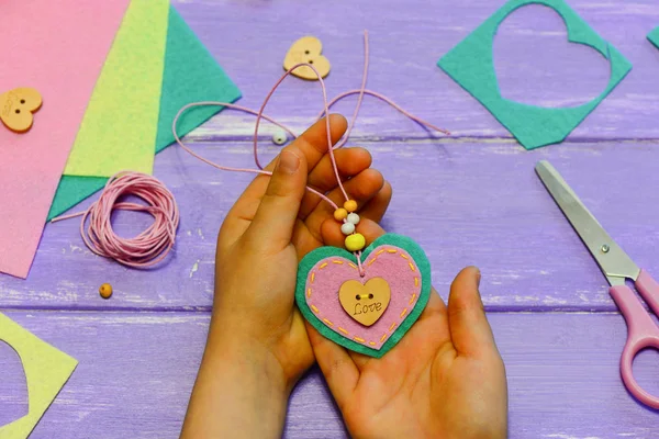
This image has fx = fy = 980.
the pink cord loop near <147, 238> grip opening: 50 mm
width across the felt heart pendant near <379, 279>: 64 mm
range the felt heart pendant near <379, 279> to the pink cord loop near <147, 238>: 123 mm
